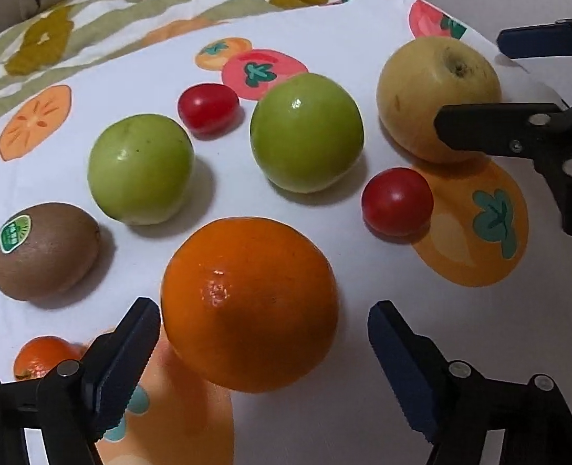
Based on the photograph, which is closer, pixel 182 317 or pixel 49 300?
pixel 182 317

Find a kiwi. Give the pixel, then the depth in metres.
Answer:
[44,251], 0.113 metres

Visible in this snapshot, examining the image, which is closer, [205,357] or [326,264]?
[205,357]

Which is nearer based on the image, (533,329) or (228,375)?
(228,375)

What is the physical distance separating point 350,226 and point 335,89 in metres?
0.064

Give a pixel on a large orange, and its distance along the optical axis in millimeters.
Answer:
[249,304], 87 millimeters

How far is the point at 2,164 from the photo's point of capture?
0.177m

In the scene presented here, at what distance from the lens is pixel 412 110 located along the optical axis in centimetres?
14.1

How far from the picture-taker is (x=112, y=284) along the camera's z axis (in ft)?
0.459

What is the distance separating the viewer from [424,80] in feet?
0.429

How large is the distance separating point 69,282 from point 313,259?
112 millimetres

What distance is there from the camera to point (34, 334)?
12.5 centimetres

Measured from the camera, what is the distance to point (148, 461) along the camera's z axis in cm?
10.4

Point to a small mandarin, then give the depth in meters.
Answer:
(39, 359), 0.096 meters

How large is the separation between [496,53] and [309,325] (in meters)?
0.205

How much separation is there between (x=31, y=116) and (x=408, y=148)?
28.9cm

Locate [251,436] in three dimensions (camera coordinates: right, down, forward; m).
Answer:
(-0.013, 0.083, 0.112)

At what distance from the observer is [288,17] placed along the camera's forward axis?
246 mm

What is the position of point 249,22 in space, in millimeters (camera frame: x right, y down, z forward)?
(-30, -185, 243)

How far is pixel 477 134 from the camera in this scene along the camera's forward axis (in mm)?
97
